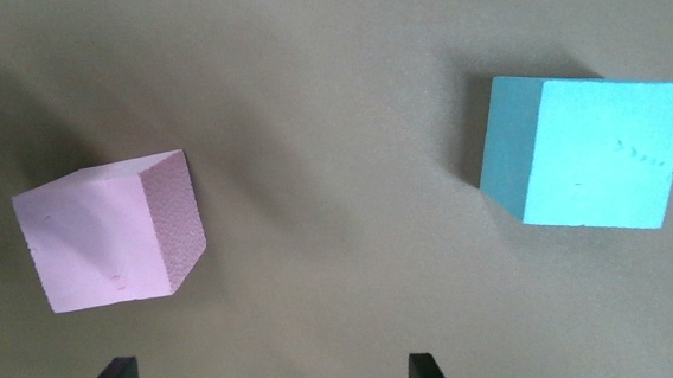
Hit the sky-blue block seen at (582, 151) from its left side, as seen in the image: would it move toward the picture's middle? no
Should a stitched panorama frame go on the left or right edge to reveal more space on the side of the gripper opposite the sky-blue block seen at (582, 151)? left
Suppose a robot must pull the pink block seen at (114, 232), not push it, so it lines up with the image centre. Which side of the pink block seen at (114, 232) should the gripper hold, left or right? right
